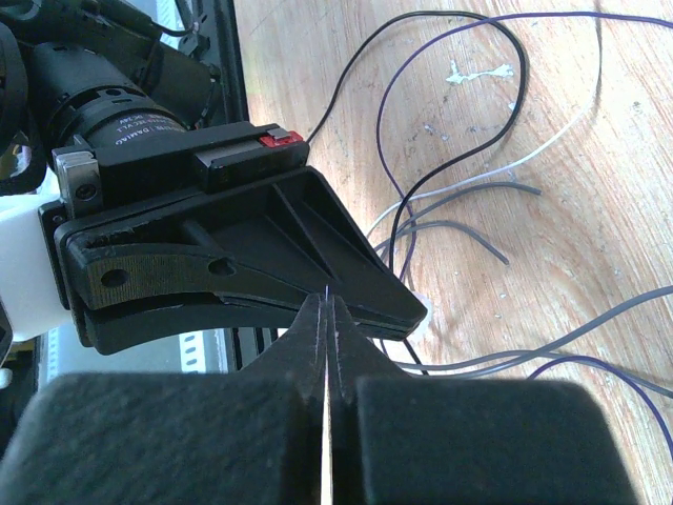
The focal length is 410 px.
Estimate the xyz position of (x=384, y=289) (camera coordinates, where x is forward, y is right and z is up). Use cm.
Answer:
(16.7, 1.8, -1.4)

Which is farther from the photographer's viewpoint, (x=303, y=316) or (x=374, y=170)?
(x=374, y=170)

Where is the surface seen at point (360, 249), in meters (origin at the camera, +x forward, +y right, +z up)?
(0.176, 0.009, 0.002)

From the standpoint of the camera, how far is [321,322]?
0.369ft

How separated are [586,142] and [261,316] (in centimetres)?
17.6

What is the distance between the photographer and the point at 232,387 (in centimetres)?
3.7

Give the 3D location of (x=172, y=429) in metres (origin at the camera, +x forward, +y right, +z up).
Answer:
(0.031, -0.012, -0.013)

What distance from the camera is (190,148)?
5.89 inches

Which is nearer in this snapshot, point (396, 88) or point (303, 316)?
point (303, 316)

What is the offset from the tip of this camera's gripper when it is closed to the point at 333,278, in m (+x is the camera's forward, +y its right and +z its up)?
(0.012, 0.004, 0.009)

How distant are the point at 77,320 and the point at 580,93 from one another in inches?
9.67

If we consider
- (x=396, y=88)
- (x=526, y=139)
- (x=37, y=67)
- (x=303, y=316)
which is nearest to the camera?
(x=303, y=316)

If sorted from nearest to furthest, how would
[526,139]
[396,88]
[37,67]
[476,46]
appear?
[37,67] < [526,139] < [476,46] < [396,88]

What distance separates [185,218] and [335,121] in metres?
0.20

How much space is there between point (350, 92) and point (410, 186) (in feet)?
0.31

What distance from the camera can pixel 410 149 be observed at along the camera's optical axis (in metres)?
0.27

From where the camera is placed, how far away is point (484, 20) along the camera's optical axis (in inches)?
9.54

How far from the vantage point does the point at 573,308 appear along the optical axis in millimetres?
197

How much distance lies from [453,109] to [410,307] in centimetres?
14.3

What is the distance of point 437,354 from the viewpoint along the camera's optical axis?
0.780 feet

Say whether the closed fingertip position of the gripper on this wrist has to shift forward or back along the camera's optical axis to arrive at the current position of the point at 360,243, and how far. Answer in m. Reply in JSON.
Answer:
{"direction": "forward", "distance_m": 0.027}

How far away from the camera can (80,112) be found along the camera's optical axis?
0.17 m

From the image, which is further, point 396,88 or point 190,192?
point 396,88

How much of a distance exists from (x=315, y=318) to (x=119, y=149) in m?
0.09

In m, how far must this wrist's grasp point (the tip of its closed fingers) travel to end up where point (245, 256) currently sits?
0.03

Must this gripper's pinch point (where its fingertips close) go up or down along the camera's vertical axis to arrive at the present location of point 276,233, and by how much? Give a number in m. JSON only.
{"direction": "up", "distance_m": 0.027}

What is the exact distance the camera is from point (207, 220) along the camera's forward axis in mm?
153
